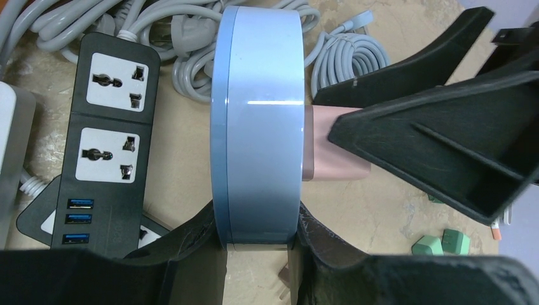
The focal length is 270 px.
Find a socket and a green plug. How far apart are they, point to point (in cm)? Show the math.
Socket: at (107, 149), depth ≈ 18.0 cm
Green plug: at (427, 247), depth ≈ 43.1 cm
Offset across the image ≈ 38.6 cm
Depth offset = 43.1 - 18.0 = 25.1 cm
Straight-line distance = sqrt(offset across the image^2 + depth offset^2) = sqrt(38.6^2 + 25.1^2) = 46.0 cm
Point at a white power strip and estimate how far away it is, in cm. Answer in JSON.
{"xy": [17, 100], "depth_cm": 17.0}
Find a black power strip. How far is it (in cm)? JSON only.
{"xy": [100, 201], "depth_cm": 17.7}
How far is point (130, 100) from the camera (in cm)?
18.7
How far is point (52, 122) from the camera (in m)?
0.212
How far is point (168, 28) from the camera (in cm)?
23.0
